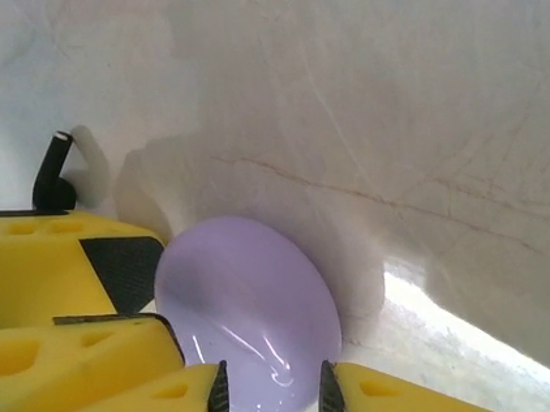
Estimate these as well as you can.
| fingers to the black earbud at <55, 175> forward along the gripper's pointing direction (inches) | 3.2 |
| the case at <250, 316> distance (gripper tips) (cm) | 2.0 |
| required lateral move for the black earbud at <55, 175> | left |
